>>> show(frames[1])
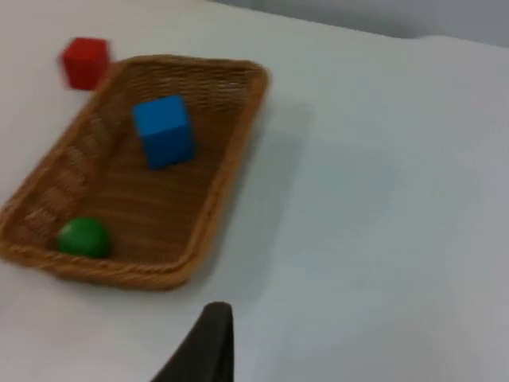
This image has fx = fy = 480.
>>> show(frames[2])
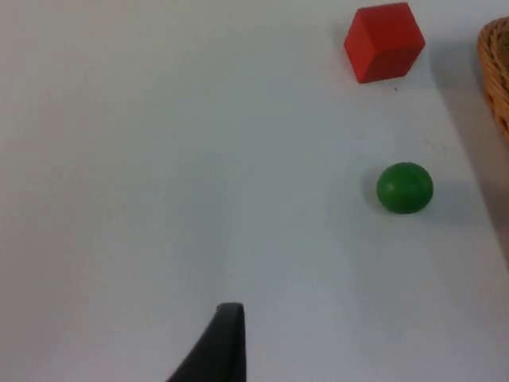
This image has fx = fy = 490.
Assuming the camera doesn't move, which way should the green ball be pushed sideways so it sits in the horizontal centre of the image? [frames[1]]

Right

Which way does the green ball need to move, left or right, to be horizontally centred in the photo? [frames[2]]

Left

